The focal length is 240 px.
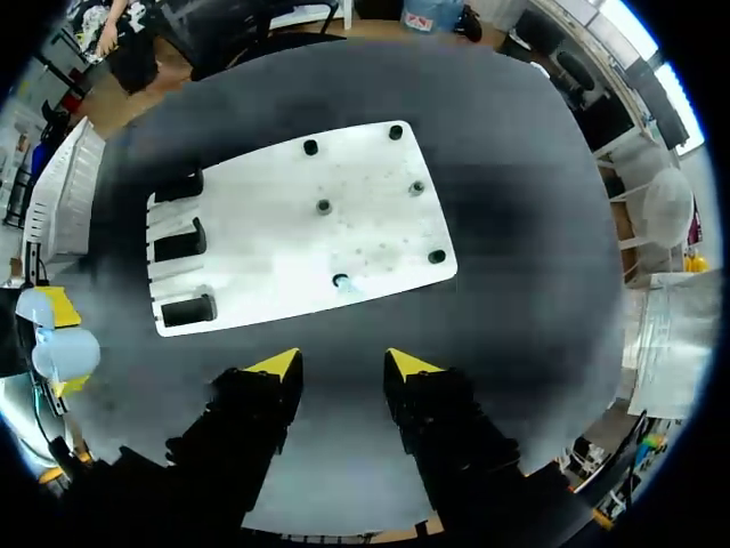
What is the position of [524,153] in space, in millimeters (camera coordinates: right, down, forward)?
(212, -138, 216)

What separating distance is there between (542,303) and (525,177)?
0.471ft

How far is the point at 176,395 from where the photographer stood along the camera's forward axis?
7.21 inches

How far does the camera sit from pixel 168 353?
188 mm

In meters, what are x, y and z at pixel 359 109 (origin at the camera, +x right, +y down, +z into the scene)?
(0.009, -0.165, 0.215)

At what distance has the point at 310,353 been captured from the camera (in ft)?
0.63

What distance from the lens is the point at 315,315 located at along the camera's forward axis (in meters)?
0.20

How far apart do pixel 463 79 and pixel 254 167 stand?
11.40 inches

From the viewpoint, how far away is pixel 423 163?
8.02 inches

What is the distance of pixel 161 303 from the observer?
18.8cm

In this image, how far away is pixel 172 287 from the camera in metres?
0.19

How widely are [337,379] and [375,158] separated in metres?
0.20

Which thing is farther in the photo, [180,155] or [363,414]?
[180,155]

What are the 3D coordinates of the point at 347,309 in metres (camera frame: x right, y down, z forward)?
(-0.004, 0.036, 0.196)

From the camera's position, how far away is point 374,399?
18.9 cm

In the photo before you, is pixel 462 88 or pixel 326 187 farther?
pixel 462 88

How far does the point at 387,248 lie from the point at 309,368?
0.12 meters

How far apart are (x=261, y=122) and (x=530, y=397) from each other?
43.1cm

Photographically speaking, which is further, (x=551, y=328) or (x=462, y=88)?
(x=462, y=88)

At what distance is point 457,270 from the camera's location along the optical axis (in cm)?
20.1

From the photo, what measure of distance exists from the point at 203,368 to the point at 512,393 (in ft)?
1.05
